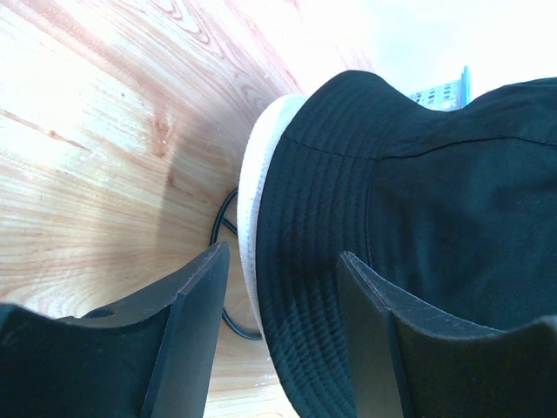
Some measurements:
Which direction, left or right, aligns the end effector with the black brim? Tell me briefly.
I'm going with right.
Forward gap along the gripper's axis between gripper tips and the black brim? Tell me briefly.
Something like 2.8 cm.
